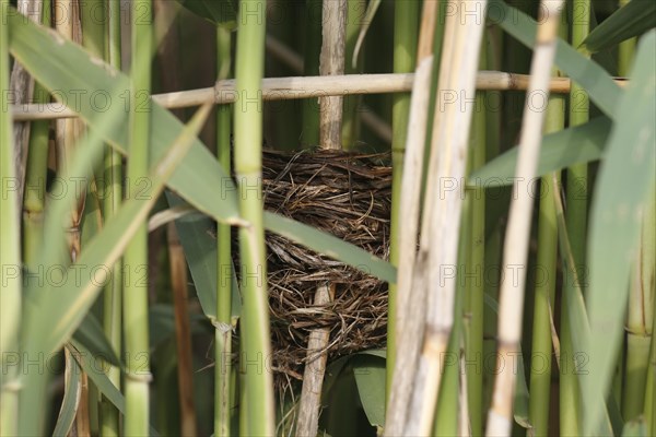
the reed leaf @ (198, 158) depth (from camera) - 53.9 cm.
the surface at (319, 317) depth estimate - 72.6 cm.
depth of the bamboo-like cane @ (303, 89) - 66.3 cm.
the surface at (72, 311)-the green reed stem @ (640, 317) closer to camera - The surface at (72, 311).
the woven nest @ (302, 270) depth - 73.5 cm.
